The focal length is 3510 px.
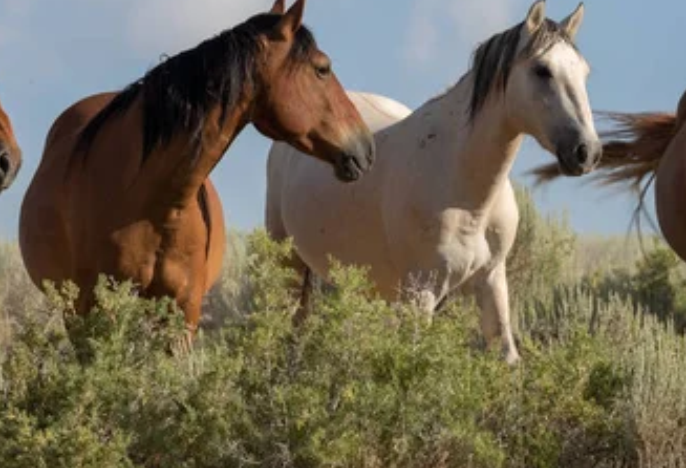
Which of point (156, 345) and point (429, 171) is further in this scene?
point (429, 171)

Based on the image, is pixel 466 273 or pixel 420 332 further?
pixel 466 273

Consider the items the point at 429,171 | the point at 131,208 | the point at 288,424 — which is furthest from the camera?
the point at 429,171

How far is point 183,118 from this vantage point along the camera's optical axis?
50.7 ft

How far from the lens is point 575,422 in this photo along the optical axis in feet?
49.2

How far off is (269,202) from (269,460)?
9800 millimetres

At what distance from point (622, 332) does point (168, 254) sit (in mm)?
4550

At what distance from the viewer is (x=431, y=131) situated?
18.7 m

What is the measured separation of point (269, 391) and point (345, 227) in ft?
20.8

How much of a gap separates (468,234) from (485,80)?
0.80 metres

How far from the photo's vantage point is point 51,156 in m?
17.4

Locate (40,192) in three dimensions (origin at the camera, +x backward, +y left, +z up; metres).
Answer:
(-16.80, 1.45, 0.20)

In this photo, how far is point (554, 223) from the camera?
3367cm

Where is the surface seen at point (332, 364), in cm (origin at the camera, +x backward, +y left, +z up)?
(-1361, 4, -50)

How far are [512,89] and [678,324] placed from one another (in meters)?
10.1

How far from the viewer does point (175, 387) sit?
14010 millimetres

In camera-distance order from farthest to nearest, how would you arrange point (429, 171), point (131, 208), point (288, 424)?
point (429, 171) > point (131, 208) > point (288, 424)

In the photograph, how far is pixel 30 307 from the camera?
1646 cm

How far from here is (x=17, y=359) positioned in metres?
14.7

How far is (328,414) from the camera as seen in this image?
13248 mm

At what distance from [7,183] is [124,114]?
9.10 feet

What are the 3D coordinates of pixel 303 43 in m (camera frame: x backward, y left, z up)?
(-15.64, 0.18, 0.85)
